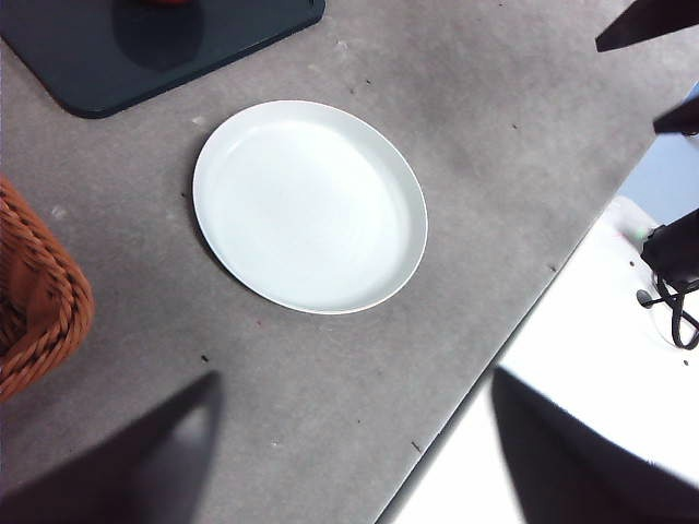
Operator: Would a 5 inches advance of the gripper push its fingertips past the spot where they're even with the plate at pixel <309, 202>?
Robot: nope
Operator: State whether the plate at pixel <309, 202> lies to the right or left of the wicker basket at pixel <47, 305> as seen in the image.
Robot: right
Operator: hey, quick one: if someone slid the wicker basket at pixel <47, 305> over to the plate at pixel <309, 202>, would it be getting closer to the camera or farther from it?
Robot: farther
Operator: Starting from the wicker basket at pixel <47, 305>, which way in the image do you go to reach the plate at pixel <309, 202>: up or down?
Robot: up
